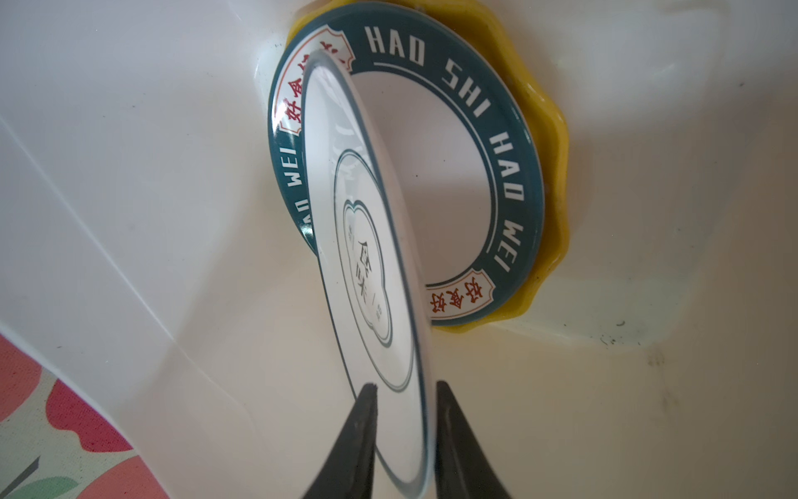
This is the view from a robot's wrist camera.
Measured sideways from the fingers, the position of the lettered plate at (439, 102) is 15 millimetres to the right.
From the viewpoint of this photo, the yellow scalloped plate at (466, 16) is 104 millimetres away.
The lateral move that lines the hand up with the yellow scalloped plate at (466, 16) is 24 millimetres to the right.
In the tool frame, the up-or-down offset from the tool line to the lettered plate at (439, 102) is 84 millimetres up.
To be level with the lettered plate at (439, 102), the gripper must still advance 69 millimetres.
For pointing at the yellow scalloped plate at (466, 16), the required shift in the wrist image is up.
